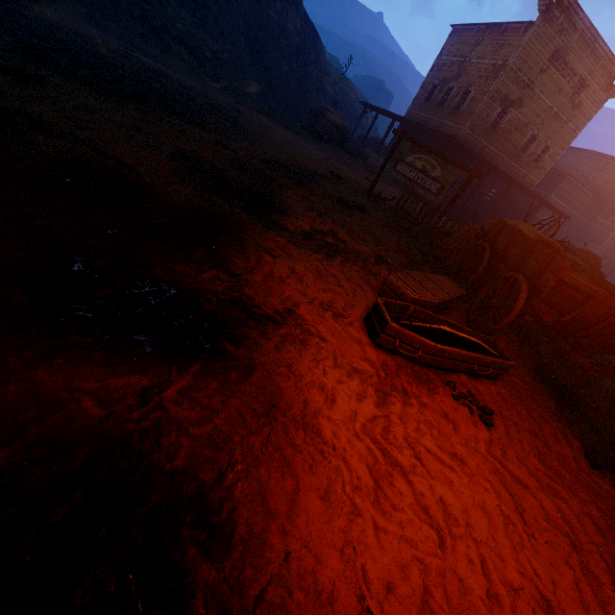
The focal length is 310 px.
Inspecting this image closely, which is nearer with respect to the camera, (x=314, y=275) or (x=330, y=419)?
(x=330, y=419)

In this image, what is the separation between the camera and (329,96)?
1198 inches

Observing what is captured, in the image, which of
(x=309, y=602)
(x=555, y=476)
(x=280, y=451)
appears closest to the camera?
(x=309, y=602)

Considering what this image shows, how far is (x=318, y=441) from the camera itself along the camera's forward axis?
2.16 metres

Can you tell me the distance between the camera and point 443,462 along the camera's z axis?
8.33 ft

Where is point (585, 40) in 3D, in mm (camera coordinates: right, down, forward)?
(18065, -17317, 19969)

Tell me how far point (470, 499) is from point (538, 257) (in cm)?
400

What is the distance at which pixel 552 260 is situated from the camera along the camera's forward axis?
174 inches

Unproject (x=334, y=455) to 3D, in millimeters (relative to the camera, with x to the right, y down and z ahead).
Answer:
(188, 1015, 2115)

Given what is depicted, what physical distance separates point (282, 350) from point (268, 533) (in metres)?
1.39

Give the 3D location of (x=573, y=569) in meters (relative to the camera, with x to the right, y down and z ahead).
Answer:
(1.94, 1.92, 2.25)

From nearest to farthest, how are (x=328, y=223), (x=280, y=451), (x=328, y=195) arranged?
(x=280, y=451) < (x=328, y=223) < (x=328, y=195)

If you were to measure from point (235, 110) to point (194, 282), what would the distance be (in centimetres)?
1414

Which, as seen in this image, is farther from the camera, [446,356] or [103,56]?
[103,56]

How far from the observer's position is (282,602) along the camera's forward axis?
1.40m

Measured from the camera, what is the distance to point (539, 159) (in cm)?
2502

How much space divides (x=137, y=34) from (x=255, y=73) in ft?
28.8

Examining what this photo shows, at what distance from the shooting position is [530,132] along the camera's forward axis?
2306cm

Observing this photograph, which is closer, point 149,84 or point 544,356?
point 544,356

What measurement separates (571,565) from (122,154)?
6570mm

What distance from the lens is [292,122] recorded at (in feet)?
63.5

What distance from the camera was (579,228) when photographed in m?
35.1

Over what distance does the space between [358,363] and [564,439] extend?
9.40 feet
